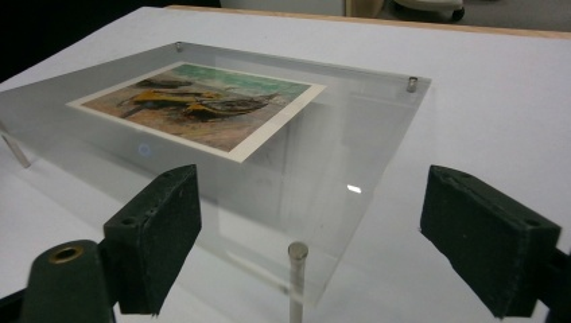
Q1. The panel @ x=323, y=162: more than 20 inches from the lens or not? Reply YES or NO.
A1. NO.

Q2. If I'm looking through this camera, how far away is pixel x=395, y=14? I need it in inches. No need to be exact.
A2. 64 inches.

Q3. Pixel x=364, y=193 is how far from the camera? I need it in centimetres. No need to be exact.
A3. 20 centimetres.

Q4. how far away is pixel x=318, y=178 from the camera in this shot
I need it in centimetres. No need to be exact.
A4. 22 centimetres.

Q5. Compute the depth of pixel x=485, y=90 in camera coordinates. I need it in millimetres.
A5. 254 millimetres.

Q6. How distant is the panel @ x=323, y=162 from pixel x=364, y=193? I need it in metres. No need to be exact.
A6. 0.04 metres.

